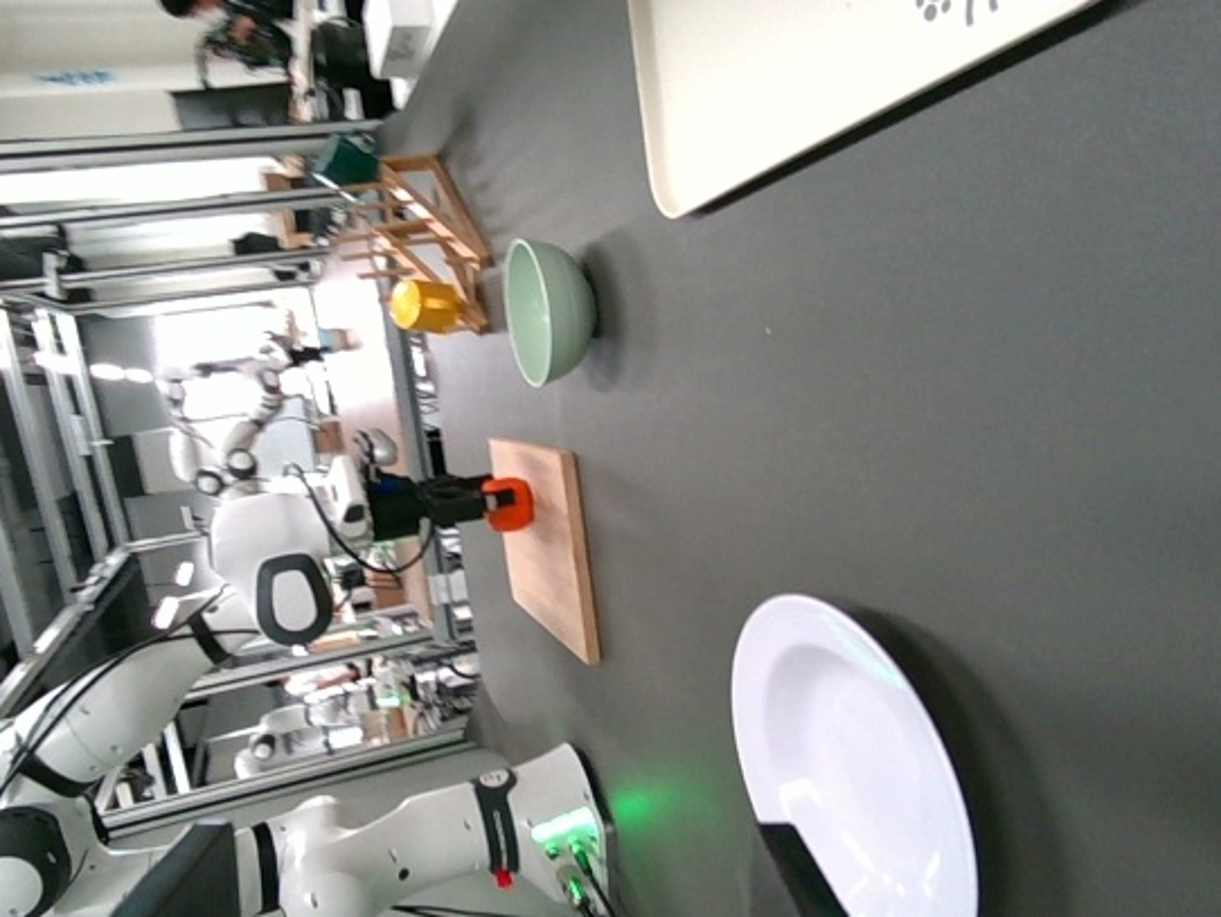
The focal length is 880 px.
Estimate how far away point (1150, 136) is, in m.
0.286
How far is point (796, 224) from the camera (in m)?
0.479
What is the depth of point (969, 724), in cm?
42.2
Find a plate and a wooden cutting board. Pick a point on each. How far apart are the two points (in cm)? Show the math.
Plate: at (845, 760), depth ~ 51.9 cm
Wooden cutting board: at (550, 573), depth ~ 106.2 cm
Offset across the image ~ 19.1 cm
Depth offset = 106.2 - 51.9 = 54.3 cm
Straight-line distance = sqrt(offset across the image**2 + depth offset**2) = sqrt(19.1**2 + 54.3**2) = 57.6 cm
